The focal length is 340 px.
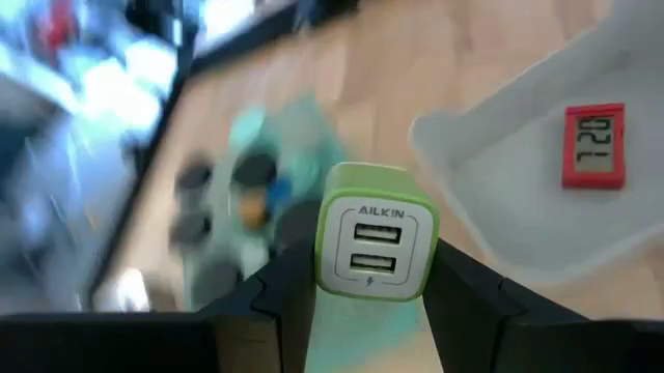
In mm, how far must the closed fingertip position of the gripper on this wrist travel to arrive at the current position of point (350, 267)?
14

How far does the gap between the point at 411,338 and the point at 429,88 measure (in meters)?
0.25

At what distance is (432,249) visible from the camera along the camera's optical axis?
0.288 feet

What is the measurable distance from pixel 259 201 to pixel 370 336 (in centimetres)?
14.8

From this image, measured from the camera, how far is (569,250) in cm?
22.6

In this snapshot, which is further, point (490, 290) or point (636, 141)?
point (636, 141)

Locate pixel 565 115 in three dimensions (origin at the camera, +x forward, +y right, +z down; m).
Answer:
(0.254, 0.176, -0.057)

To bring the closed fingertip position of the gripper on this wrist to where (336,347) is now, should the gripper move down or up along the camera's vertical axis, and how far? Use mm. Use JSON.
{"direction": "down", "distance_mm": 112}

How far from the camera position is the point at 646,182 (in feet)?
0.73

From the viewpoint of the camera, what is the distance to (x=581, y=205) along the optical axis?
9.25 inches

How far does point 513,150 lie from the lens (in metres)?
0.28

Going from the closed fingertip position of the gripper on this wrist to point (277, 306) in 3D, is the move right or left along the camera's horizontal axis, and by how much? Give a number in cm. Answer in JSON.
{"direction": "left", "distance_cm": 2.1}

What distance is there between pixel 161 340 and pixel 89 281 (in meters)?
0.59

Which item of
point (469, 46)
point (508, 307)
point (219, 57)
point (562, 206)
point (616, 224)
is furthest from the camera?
point (219, 57)

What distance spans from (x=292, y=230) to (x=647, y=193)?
0.24 m

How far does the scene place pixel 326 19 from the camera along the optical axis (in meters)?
0.53

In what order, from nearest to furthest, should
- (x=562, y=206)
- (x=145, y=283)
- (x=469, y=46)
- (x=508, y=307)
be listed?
1. (x=508, y=307)
2. (x=562, y=206)
3. (x=469, y=46)
4. (x=145, y=283)

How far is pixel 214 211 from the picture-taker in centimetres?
29.8

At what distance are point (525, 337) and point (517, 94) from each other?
0.25 meters

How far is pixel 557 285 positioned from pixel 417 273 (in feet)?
0.58

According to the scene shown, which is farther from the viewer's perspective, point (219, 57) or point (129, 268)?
point (219, 57)

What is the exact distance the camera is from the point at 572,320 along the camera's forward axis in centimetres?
5.6

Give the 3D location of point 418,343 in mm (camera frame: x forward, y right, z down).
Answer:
(248, 62, 114)

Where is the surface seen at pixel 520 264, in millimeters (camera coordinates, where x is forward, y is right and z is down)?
(236, 131, 53)

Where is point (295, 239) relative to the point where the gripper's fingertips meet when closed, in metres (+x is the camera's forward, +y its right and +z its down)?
(0.110, -0.036, 0.013)

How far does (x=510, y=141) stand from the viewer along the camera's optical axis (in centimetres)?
28.3

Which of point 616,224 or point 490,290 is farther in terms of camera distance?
point 616,224
